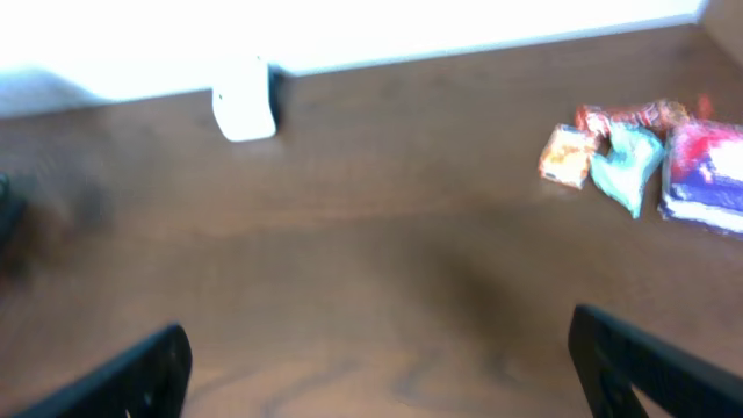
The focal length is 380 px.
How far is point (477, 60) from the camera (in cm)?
67.6
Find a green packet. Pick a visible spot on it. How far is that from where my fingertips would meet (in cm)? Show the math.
Where the fingertips would meet: at (367, 346), depth ≈ 9.5 cm
Green packet: at (622, 170), depth ≈ 44.7 cm
Forward = object depth − fingertip depth = 44.7 − 9.5 = 35.2 cm
Right of the fingertips ≈ 30.5 cm
Down from the fingertips ≈ -8.0 cm
Straight-line distance = √(forward² + right² + down²) = √(35.2² + 30.5² + (-8.0)²) = 47.3 cm
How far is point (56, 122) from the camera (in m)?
0.74
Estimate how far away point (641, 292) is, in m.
0.40
